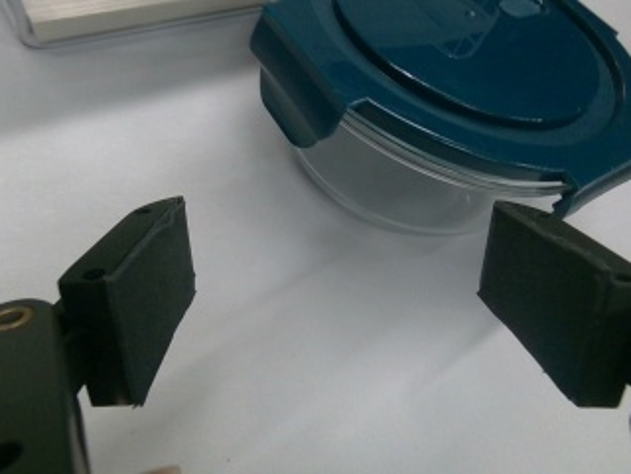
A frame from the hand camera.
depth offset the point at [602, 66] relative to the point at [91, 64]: -2.6 cm.
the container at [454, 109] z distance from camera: 13.4 cm.
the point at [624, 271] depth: 7.5 cm.
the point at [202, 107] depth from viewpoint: 20.1 cm.
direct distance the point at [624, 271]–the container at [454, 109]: 7.5 cm.
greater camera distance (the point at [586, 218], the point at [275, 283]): The point at [586, 218].
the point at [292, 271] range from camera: 16.8 cm.
